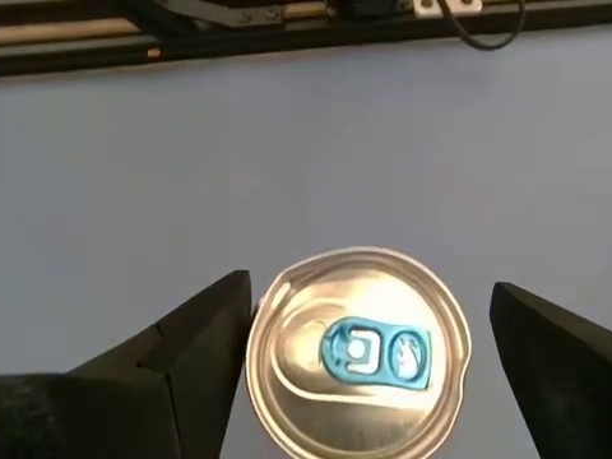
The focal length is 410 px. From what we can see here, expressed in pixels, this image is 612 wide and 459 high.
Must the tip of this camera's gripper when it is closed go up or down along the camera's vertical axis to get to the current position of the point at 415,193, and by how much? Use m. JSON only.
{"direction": "up", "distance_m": 0.044}

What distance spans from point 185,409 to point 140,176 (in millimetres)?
269

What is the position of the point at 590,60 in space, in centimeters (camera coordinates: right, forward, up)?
(23.5, 32.4, 13.9)

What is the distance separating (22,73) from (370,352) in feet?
1.289

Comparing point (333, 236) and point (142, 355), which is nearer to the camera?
point (142, 355)

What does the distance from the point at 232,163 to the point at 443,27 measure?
0.658ft

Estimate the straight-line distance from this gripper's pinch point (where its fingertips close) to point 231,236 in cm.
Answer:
18.8

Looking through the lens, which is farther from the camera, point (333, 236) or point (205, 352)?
point (333, 236)

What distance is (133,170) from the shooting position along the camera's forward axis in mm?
314

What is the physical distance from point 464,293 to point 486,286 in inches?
0.60

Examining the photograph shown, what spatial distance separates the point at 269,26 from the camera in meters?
0.335

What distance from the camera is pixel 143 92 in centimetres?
34.4

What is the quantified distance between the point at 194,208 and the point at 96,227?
69mm

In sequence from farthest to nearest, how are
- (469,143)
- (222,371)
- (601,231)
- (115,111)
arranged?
1. (115,111)
2. (469,143)
3. (601,231)
4. (222,371)

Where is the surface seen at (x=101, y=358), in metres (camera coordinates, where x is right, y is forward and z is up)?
(-0.032, 0.067, -0.020)

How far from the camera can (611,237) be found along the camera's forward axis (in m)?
0.258

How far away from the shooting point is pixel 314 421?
9.0 centimetres

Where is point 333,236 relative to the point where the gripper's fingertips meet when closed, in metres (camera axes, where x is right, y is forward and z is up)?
(0.001, 0.166, 0.014)

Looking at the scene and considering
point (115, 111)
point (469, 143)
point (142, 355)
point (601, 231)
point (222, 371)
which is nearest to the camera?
point (142, 355)

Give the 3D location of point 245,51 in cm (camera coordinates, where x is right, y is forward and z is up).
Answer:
(-5.0, 34.7, 14.7)

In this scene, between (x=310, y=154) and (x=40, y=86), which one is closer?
(x=310, y=154)

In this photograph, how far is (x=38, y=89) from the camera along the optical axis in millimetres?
358

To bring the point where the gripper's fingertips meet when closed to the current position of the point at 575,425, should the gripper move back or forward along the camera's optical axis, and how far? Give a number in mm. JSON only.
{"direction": "back", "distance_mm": 37}

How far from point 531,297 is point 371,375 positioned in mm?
40

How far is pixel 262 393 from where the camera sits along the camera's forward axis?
94 mm

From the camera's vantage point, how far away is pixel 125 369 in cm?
6.2

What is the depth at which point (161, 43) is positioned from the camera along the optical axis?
34.1 centimetres
